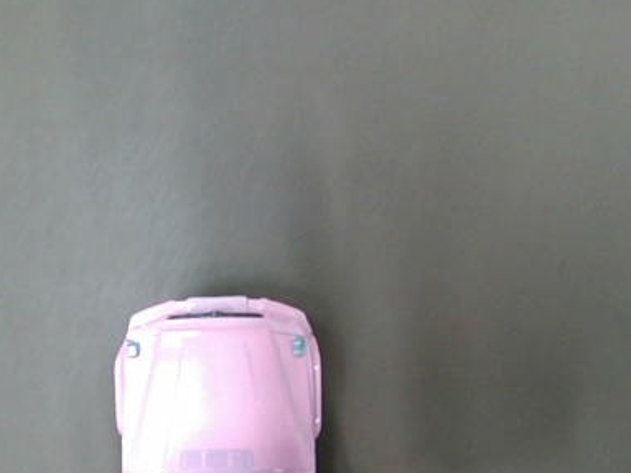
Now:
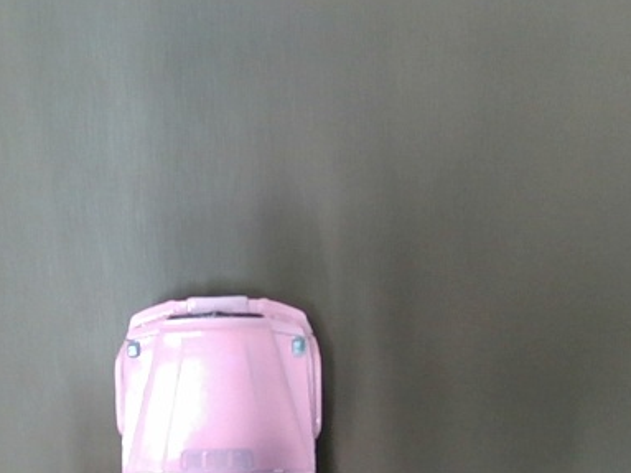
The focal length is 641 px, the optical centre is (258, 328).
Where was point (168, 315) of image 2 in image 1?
moved
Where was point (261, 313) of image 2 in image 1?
moved
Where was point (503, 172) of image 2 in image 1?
out of view
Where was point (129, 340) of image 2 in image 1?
moved
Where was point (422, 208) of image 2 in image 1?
out of view
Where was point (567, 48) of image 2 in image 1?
out of view
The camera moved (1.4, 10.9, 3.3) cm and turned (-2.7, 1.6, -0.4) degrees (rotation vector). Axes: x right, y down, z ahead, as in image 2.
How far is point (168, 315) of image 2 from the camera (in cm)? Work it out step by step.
Same point in image 1: it moved, so can't triangulate
Estimated depth ≈ 15.1 cm
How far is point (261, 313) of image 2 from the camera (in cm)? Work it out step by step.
Same point in image 1: it moved, so can't triangulate
Estimated depth ≈ 15.3 cm
